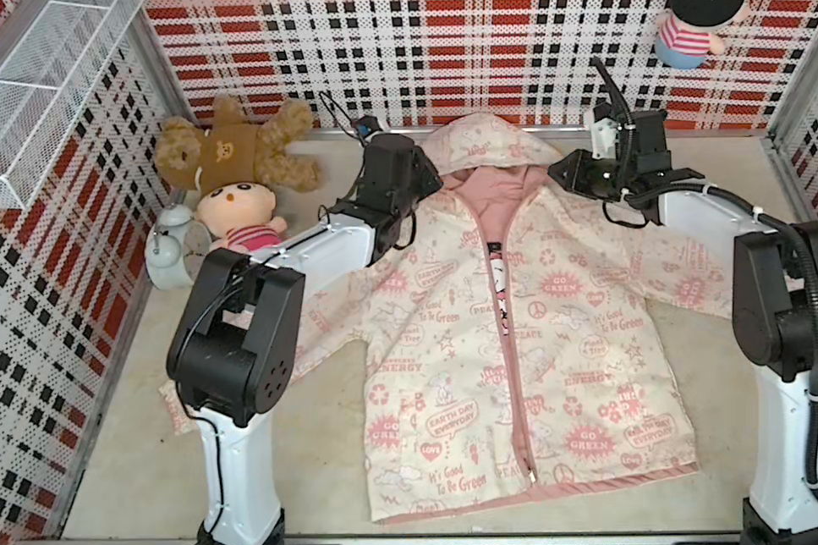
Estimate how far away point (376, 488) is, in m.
0.801
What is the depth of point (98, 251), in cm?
96.7
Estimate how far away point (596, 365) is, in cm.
92.6
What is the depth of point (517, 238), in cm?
106.8
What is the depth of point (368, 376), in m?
0.903
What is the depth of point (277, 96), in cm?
120.8
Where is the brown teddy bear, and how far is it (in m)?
(232, 149), 1.091 m
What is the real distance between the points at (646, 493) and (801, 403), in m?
0.307
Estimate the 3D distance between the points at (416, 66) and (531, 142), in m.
0.263
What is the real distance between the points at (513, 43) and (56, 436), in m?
0.936
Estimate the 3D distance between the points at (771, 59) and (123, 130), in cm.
115.9
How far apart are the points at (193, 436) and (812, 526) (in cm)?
76.6
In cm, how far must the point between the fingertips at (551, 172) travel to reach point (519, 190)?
11.3
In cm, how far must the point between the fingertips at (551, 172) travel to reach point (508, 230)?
12.7
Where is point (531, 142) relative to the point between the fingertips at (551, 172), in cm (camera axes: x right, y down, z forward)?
-1.7, -6.1, 15.5
